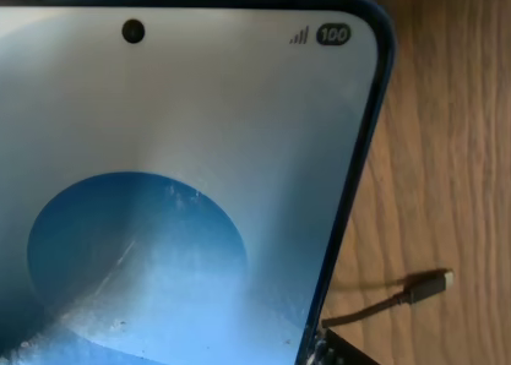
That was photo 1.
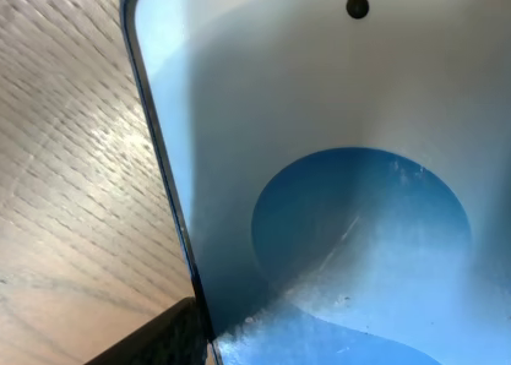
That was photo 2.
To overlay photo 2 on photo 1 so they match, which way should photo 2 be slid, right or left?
left
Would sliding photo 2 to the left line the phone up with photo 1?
yes
